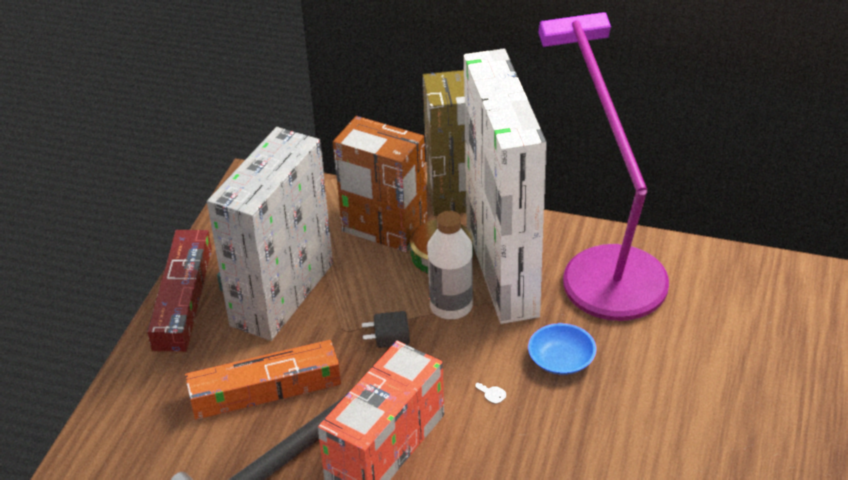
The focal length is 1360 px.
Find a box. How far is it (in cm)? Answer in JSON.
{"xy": [504, 184], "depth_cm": 160.3}
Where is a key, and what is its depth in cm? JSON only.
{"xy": [492, 394], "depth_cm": 166.7}
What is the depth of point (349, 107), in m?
2.347
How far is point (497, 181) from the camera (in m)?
1.624
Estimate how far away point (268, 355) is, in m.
1.679
